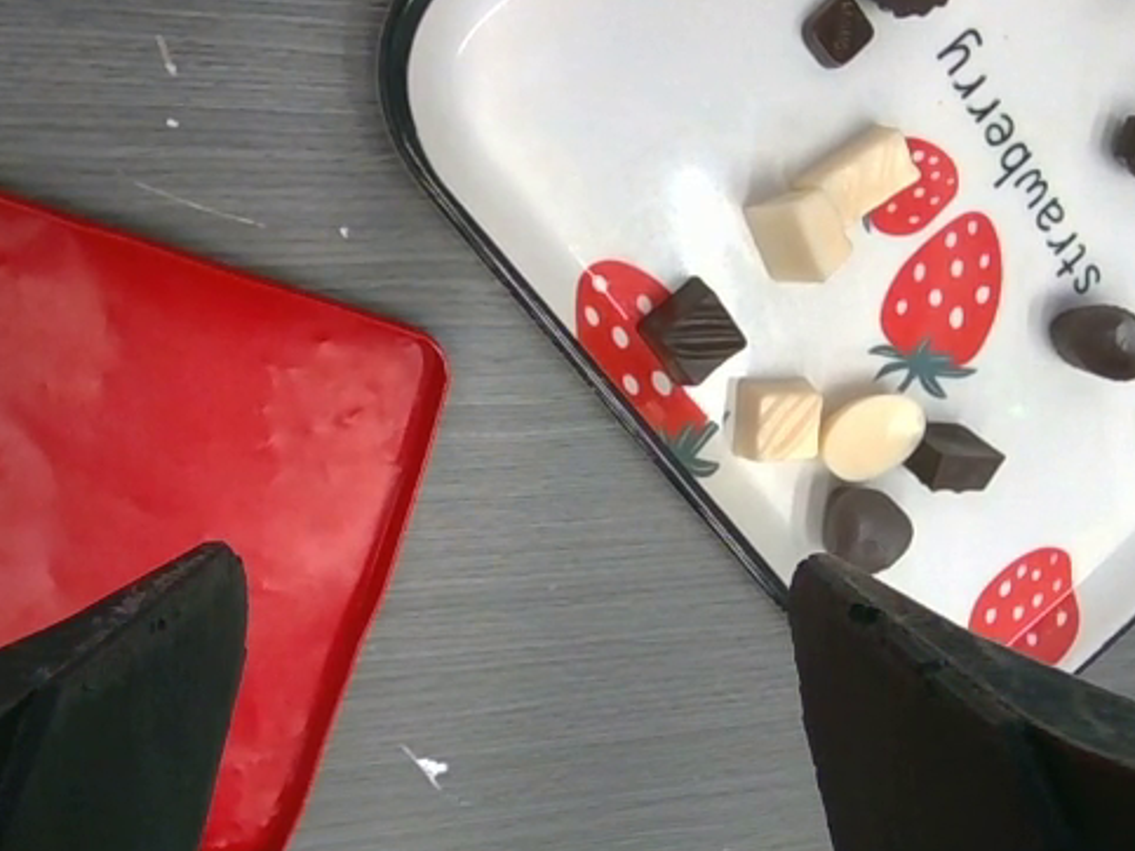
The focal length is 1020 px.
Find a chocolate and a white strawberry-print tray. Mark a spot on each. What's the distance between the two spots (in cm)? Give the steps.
Chocolate: pixel (694, 334), depth ≈ 32.1 cm
White strawberry-print tray: pixel (609, 92), depth ≈ 30.6 cm
Offset across the image ≈ 7.7 cm
Depth offset = 32.1 − 30.6 = 1.5 cm
Straight-line distance = √(offset across the image² + depth offset²) = √(7.7² + 1.5²) = 7.8 cm
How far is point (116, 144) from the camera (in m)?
0.282
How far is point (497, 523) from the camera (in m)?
0.341
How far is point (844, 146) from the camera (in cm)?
32.7
